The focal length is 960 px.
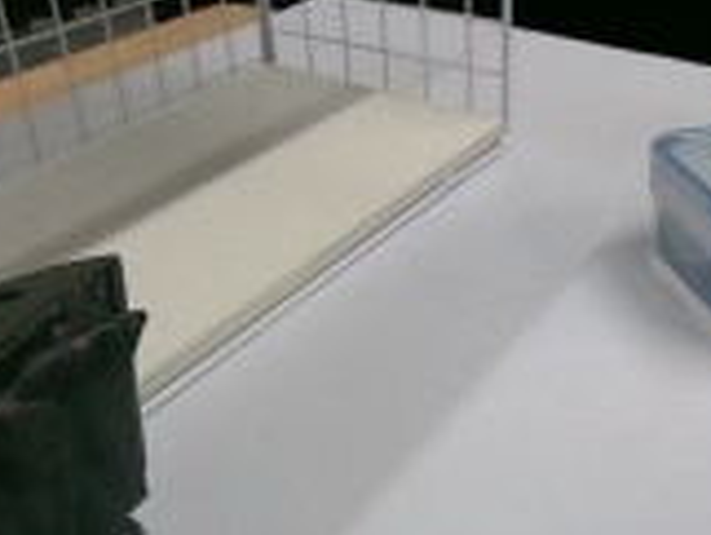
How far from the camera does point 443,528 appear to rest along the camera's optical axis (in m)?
0.27

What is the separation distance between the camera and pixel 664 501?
0.895 feet

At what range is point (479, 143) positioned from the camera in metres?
0.47

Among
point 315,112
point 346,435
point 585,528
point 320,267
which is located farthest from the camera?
point 315,112

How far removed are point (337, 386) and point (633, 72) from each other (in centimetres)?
33.6

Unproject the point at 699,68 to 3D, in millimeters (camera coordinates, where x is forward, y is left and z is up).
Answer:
(569, -213, 124)

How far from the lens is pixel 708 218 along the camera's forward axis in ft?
1.09

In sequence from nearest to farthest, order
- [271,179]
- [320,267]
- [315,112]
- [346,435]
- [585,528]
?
[585,528], [346,435], [320,267], [271,179], [315,112]

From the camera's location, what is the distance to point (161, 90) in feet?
1.75

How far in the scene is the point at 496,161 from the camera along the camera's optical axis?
1.556 feet

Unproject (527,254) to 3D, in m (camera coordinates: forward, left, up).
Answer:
(0.396, -0.073, 0.005)

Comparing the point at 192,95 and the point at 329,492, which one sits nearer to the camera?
the point at 329,492

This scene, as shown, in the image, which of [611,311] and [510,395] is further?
[611,311]

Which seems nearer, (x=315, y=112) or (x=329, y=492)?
(x=329, y=492)

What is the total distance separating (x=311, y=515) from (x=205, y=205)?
0.17 meters

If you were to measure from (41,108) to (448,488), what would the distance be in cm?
33.7

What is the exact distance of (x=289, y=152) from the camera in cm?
45.8

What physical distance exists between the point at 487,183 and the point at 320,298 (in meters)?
0.12

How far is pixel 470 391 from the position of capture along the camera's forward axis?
0.32 m

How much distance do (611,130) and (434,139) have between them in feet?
0.34

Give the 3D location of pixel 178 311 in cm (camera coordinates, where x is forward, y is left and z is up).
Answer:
(35.2, 6.0, -1.6)

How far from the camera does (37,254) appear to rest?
39.0 cm

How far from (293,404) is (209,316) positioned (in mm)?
48
